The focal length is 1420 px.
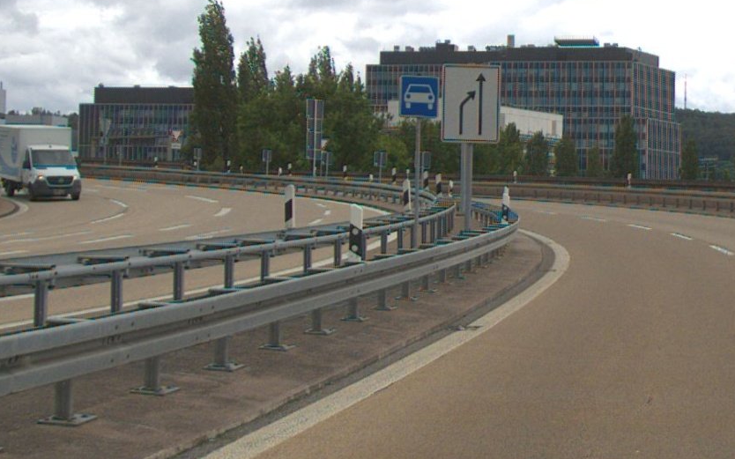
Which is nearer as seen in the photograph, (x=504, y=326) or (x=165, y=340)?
(x=165, y=340)

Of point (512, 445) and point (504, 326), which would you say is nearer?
point (512, 445)

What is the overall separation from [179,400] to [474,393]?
7.54 feet

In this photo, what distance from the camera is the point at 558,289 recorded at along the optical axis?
21.8 m

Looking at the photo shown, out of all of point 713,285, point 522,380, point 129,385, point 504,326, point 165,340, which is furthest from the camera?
point 713,285

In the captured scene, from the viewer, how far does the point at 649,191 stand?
5908 centimetres

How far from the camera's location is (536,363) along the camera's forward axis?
12.9 metres

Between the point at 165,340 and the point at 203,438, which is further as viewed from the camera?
the point at 165,340

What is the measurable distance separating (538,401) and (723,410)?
4.56 feet

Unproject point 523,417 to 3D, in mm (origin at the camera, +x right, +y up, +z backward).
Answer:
(1095, -1257, -9961)

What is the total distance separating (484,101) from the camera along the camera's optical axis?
30.6 m

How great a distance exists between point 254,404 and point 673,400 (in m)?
3.14

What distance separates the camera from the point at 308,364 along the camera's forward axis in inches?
486

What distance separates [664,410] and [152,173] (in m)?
71.1

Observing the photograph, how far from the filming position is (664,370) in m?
12.4

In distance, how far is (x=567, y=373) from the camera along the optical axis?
12319 millimetres

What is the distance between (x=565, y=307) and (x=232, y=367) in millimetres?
7763

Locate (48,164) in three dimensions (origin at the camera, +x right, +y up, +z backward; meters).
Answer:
(-13.67, 2.72, -63.84)

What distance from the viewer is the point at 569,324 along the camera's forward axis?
54.0ft

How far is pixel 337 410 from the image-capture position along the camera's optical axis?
405 inches

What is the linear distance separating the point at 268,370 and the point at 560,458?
13.0ft

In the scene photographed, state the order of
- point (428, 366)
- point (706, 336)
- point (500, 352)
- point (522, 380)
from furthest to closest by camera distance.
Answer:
1. point (706, 336)
2. point (500, 352)
3. point (428, 366)
4. point (522, 380)

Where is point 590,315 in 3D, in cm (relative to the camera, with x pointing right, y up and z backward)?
(276, -102, -1754)
